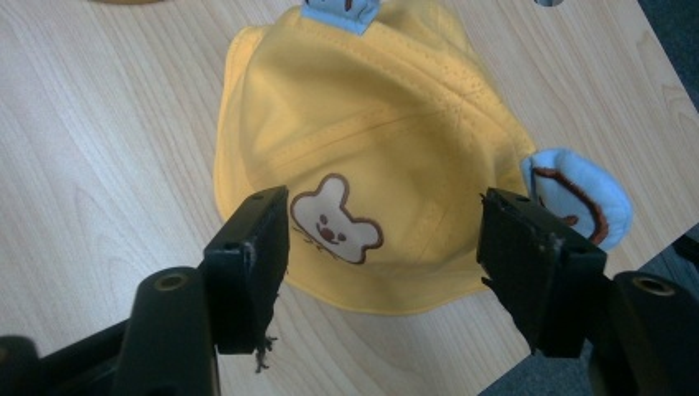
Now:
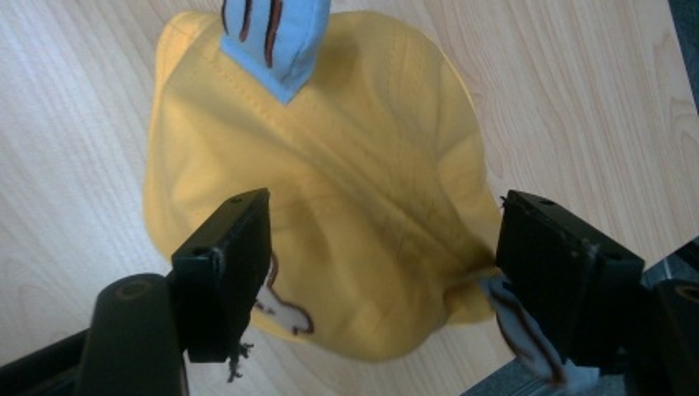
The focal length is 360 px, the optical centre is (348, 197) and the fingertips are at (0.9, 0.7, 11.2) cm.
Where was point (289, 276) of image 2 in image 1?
[359, 198]
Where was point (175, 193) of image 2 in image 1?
[257, 145]
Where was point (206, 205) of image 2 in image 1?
[285, 143]
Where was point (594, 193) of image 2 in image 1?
[608, 169]
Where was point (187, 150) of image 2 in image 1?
[267, 107]
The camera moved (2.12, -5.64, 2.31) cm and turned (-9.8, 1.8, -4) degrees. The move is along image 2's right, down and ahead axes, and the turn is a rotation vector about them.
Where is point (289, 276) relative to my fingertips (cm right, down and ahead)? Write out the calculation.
Match in image 1: (359, 198)
Lens distortion: small
Without the rotation = (359, 198) rotated by (9.8, -1.8, 4) degrees = (350, 136)
Parallax in y = 136 − 276 = -140 px
Pixels from centre = 136 − 197 = -61 px
Depth = (focal length × move down − pixels from centre × move ahead) / parallax = (360 × (-5.64) − (-61) × 2.31) / (-140) = (-2030.4 − (-140.91)) / (-140) = -1889.49 / (-140) = 13.5 cm
Right of the camera = (x − centre x) × depth / focal length = (289 − 348) × 13.5 / 360 = -2.2 cm
Down from the camera = (y − centre y) × depth / focal length = (276 − 197) × 13.5 / 360 = 3.0 cm
From the fingertips = (right, down, depth) − fingertips = (-2.2, 3.0, 13.5) − (0.9, 0.7, 11.2) = (-3.1, 2.3, 2.3) cm
Between the fingers? no
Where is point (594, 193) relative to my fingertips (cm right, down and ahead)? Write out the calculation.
Match in image 1: (608, 169)
Lens distortion: small
Without the rotation = (608, 169) rotated by (9.8, -1.8, 4) degrees = (601, 125)
Parallax in y = 125 − 193 = -68 px
Pixels from centre = 125 − 197 = -72 px
Depth = (focal length × move down − pixels from centre × move ahead) / parallax = (360 × (-5.64) − (-72) × 2.31) / (-68) = (-2030.4 − (-166.32)) / (-68) = -1864.08 / (-68) = 27.4 cm
Right of the camera ≈ 18.9 cm
Down from the camera ≈ -0.3 cm
From the fingertips = (right, down, depth) − fingertips = (18.9, -0.3, 27.4) − (0.9, 0.7, 11.2) = (18.0, -1.0, 16.2) cm
Between the fingers? no
